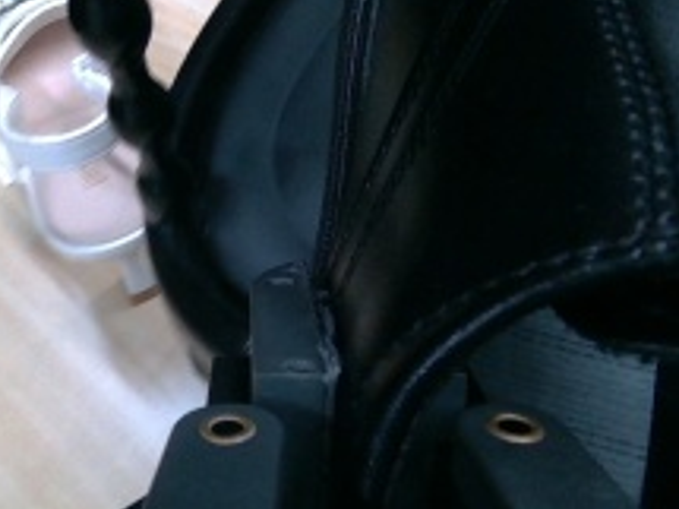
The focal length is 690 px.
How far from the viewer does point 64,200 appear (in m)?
0.241

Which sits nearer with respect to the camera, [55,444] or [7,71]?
[55,444]

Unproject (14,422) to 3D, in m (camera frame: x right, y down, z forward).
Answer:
(-0.133, 0.068, 0.266)

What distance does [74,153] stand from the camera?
20.1 cm

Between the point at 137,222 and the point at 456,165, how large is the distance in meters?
0.168

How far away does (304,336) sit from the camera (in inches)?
3.72

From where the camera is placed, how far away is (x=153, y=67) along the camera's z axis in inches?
14.25

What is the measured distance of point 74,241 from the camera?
23.0 centimetres

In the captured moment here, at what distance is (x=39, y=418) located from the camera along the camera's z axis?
266 millimetres

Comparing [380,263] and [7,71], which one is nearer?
[380,263]

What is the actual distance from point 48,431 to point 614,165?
252 millimetres

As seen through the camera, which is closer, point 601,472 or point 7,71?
point 601,472

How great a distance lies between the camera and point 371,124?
0.356 feet

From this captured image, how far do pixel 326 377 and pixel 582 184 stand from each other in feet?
0.122

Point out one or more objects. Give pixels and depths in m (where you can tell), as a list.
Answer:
- silver heeled sandal (55, 143): 0.198 m
- black beaded cord (112, 33)
- black leather shoe (630, 96): 0.077 m

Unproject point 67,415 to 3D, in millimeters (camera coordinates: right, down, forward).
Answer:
(-111, 66, 268)

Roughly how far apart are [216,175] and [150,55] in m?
0.206

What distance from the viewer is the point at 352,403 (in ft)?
0.284
